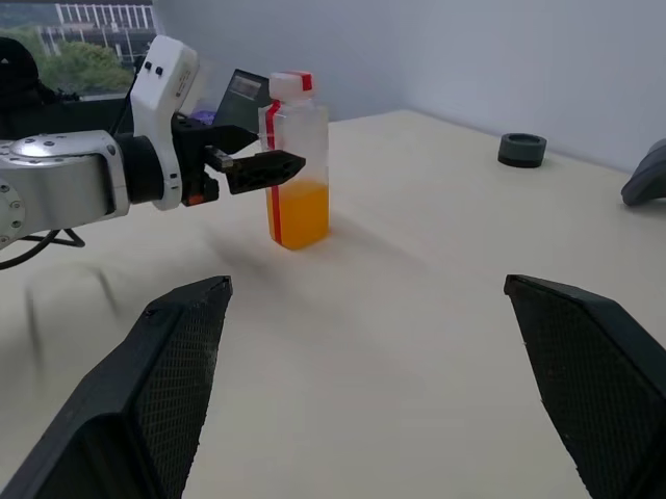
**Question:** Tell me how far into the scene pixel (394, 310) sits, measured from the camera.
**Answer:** From the viewpoint of this photo, pixel (394, 310) is 32.0cm away.

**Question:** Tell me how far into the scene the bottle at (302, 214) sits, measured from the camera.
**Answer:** From the viewpoint of this photo, the bottle at (302, 214) is 38.6cm away.

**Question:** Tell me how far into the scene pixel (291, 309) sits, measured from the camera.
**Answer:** From the viewpoint of this photo, pixel (291, 309) is 32.2cm away.

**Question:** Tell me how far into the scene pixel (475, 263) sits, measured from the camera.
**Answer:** From the viewpoint of this photo, pixel (475, 263) is 37.2cm away.

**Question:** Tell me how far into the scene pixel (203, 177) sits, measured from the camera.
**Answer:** From the viewpoint of this photo, pixel (203, 177) is 32.0cm away.

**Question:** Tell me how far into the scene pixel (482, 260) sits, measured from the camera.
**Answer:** From the viewpoint of this photo, pixel (482, 260) is 37.7cm away.

